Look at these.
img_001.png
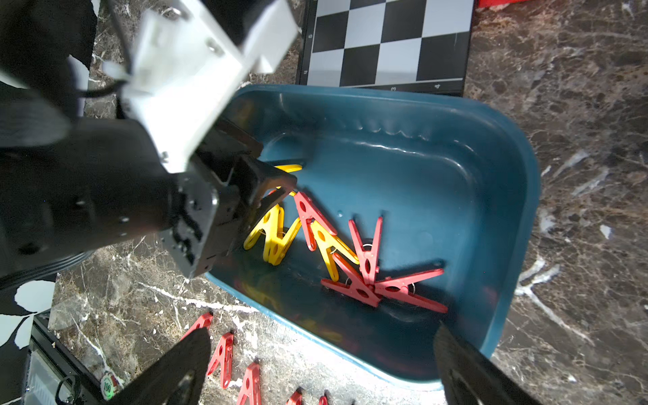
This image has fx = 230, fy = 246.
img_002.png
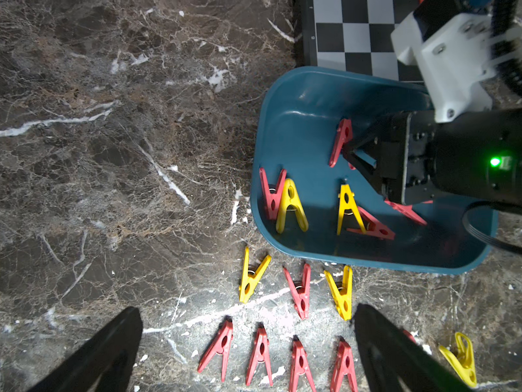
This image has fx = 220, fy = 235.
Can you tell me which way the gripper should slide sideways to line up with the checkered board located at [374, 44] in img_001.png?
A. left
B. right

B.

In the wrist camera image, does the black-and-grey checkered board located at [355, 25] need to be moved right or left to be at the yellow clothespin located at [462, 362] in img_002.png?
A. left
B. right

B.

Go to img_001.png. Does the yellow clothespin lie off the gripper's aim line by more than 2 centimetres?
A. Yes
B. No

A.

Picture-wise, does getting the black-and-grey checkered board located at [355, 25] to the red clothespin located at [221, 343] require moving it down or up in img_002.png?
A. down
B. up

A.

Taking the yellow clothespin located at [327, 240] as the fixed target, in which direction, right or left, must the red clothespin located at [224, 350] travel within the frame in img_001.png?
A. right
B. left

A.

